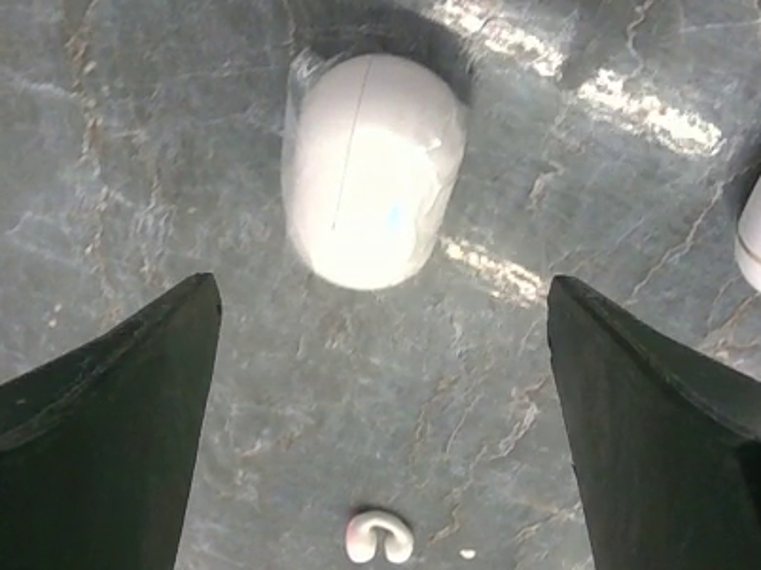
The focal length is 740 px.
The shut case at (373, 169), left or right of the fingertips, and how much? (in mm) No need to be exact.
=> Left by 2 mm
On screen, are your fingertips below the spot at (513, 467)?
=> No
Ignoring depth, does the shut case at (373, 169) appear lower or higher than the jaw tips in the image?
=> Higher
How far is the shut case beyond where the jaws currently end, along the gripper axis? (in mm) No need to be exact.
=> 30 mm
